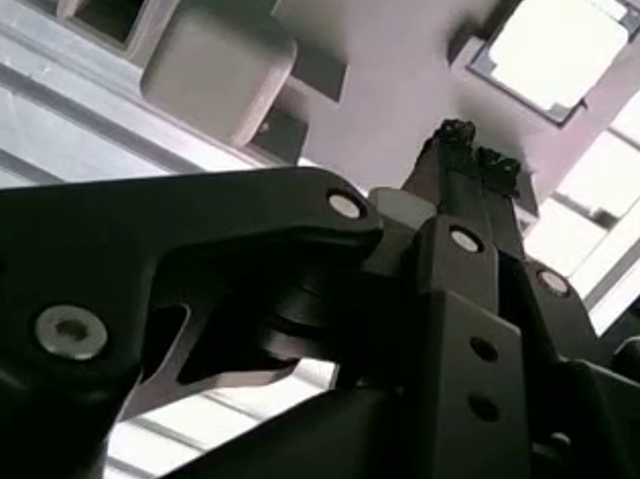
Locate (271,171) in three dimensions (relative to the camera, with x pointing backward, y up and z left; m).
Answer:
(-0.115, 0.010, 0.007)

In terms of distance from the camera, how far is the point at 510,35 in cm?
30.3

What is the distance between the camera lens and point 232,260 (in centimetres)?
10.2

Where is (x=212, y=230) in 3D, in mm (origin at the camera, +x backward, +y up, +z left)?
(-99, 1, 13)

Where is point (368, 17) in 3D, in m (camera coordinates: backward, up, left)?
(-0.320, 0.088, -0.020)

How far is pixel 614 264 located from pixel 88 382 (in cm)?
34.6

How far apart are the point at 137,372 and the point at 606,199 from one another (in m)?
0.322

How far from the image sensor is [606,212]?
1.204ft

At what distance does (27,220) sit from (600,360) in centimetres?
7.7

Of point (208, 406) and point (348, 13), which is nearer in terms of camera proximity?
point (348, 13)

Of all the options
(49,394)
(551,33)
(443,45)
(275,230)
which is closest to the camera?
(49,394)

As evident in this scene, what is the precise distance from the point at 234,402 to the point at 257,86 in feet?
0.943

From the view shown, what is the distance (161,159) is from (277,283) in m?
0.273

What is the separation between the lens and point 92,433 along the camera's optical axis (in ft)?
0.250

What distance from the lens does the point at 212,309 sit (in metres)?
0.107

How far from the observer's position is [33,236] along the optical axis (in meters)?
0.086

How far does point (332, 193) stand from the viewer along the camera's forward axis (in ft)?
0.388

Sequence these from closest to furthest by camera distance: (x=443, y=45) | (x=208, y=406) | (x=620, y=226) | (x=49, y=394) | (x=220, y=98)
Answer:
(x=49, y=394), (x=220, y=98), (x=443, y=45), (x=620, y=226), (x=208, y=406)

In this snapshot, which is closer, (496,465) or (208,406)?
(496,465)

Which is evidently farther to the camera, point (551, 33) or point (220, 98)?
point (551, 33)

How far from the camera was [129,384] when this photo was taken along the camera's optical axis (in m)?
0.076

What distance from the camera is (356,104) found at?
1.118 ft
